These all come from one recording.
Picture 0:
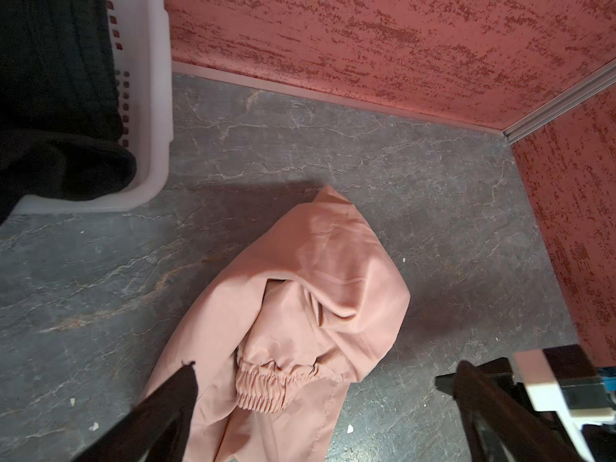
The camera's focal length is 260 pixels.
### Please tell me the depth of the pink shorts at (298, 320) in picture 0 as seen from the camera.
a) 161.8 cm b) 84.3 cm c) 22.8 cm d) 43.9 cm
c) 22.8 cm

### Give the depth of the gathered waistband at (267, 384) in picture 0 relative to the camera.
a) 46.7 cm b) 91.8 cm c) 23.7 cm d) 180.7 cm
c) 23.7 cm

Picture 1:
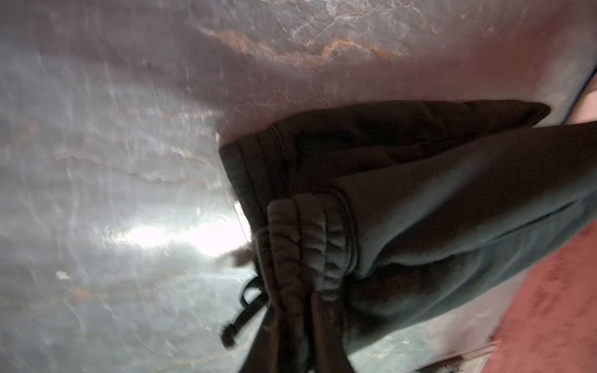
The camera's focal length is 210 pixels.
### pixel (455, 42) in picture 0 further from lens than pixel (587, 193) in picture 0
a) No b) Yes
a) No

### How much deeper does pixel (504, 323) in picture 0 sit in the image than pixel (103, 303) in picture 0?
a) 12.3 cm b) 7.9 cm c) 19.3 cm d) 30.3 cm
c) 19.3 cm

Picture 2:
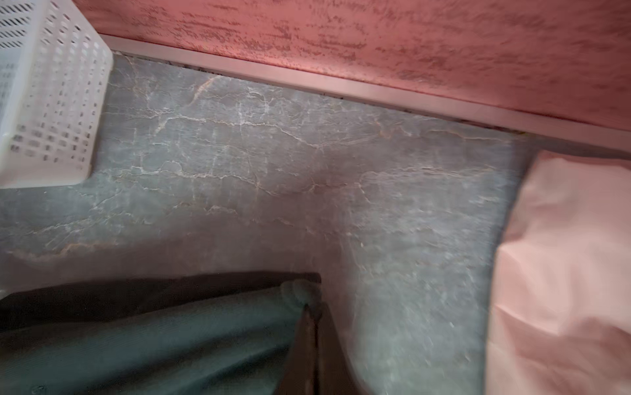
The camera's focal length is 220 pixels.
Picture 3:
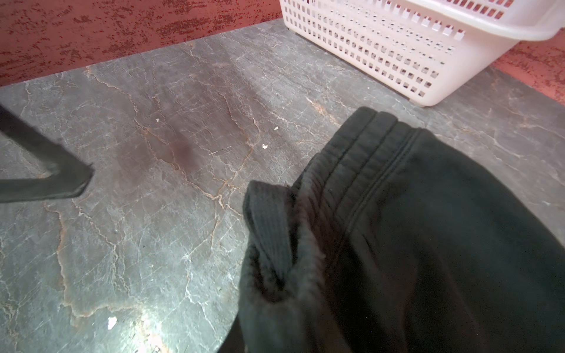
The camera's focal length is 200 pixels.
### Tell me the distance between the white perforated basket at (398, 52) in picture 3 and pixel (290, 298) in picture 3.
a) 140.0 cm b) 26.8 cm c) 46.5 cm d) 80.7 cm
b) 26.8 cm

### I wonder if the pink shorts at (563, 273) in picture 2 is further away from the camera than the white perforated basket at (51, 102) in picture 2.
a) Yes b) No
b) No

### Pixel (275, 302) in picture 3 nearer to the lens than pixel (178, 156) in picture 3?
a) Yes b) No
a) Yes

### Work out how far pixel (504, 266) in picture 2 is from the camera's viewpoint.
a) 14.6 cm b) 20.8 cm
b) 20.8 cm

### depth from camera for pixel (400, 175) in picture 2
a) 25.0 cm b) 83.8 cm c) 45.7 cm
a) 25.0 cm

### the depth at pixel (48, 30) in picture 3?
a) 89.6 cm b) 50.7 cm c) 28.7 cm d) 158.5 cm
c) 28.7 cm

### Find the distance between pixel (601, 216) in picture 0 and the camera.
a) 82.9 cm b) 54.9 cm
b) 54.9 cm

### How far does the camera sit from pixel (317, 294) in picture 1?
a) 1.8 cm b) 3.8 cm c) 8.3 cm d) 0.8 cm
c) 8.3 cm

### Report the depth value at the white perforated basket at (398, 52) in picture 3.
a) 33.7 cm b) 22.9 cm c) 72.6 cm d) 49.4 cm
b) 22.9 cm

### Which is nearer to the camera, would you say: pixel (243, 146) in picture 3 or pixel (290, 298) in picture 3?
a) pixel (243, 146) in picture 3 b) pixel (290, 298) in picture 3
b) pixel (290, 298) in picture 3

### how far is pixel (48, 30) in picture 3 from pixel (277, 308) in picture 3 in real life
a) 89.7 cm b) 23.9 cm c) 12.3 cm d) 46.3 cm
d) 46.3 cm

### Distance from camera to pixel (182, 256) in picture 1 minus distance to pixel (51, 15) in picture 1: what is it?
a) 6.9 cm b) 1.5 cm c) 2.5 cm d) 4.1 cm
a) 6.9 cm

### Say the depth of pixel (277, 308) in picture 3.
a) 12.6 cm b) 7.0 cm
b) 7.0 cm

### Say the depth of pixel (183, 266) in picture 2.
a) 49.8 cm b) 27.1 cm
b) 27.1 cm

